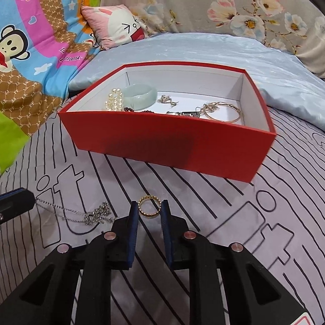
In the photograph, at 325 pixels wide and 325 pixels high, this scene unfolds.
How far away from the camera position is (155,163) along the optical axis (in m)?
0.169

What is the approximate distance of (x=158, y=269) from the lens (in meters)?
0.102

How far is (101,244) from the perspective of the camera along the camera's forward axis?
66 millimetres

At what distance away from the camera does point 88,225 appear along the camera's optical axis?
0.129 m

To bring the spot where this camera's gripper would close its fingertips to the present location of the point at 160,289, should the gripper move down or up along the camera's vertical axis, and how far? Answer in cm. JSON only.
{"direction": "down", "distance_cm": 5.8}

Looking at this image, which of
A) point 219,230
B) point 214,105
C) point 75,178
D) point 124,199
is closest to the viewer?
point 219,230

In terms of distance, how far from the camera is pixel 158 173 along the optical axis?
160 millimetres

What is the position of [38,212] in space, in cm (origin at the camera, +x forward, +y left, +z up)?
(13.7, 14.9, -6.0)

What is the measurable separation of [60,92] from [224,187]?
449 mm

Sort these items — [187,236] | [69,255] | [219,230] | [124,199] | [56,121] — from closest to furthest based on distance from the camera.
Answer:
[69,255]
[187,236]
[219,230]
[124,199]
[56,121]

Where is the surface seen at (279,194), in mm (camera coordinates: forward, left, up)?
(129, -127, -32)

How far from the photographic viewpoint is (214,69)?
219 mm

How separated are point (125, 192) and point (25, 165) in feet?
0.664

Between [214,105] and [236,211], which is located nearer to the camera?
[236,211]

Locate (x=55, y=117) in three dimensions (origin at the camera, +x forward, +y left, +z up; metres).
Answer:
(0.282, 0.243, 0.107)

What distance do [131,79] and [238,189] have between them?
0.909 ft

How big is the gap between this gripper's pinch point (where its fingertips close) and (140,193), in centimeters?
2.6

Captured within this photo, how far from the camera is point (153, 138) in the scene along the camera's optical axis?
0.455ft

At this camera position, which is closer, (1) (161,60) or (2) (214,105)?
(2) (214,105)

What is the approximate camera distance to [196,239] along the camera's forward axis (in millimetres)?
74

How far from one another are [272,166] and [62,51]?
0.681 metres

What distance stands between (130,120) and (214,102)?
0.176 meters

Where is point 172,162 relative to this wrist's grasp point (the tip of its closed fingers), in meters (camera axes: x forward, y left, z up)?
(0.030, -0.019, 0.041)

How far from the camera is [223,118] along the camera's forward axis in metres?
0.213

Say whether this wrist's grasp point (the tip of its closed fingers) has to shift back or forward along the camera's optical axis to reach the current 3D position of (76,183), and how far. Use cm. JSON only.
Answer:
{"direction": "forward", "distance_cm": 3.3}

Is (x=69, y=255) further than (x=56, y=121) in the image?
No
